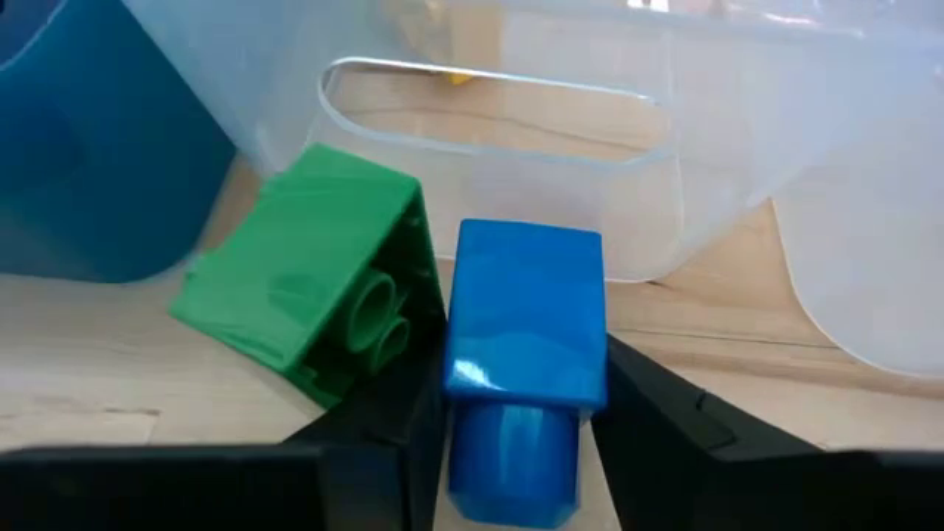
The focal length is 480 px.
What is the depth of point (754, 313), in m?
0.13
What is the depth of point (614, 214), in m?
0.15
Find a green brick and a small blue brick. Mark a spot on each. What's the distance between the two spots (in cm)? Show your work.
Green brick: at (313, 292), depth ≈ 6.3 cm
Small blue brick: at (525, 345), depth ≈ 8.7 cm
Gap across the image ≈ 3.2 cm
Depth gap = 8.7 − 6.3 = 2.4 cm
Distance = √(gap across the image² + depth gap²) = √(3.2² + 2.4²) = 4.0 cm
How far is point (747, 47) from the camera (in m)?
0.18
